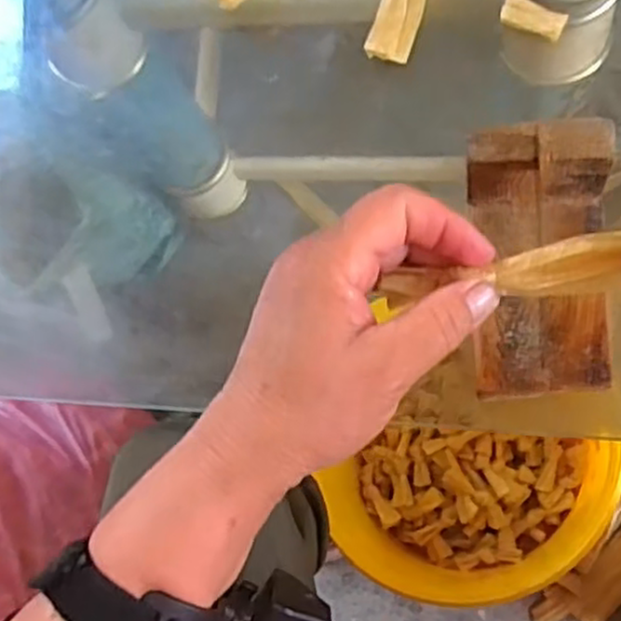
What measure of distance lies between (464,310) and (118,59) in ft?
1.39

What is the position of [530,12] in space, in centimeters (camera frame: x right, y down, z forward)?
(11.2, -14.4, 39.0)

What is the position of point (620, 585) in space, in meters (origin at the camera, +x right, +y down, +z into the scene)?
(0.321, 0.284, 0.688)

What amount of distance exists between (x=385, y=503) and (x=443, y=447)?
7.9 cm

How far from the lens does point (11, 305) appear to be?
652 mm

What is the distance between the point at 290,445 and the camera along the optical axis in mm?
252

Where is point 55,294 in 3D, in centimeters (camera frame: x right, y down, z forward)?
(-22.2, -0.5, 70.2)

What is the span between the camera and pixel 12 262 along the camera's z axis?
0.64m

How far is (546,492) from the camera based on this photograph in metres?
0.67

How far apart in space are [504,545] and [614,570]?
0.429ft

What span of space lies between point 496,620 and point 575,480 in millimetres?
176

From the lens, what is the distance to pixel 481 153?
319 mm

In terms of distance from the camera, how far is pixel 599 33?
0.51m

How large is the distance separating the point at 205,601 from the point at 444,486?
17.59 inches

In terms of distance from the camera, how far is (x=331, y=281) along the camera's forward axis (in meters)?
0.26

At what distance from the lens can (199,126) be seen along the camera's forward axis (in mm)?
743

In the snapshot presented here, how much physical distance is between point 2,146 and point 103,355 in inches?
10.79

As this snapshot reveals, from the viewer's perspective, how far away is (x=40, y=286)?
680 mm
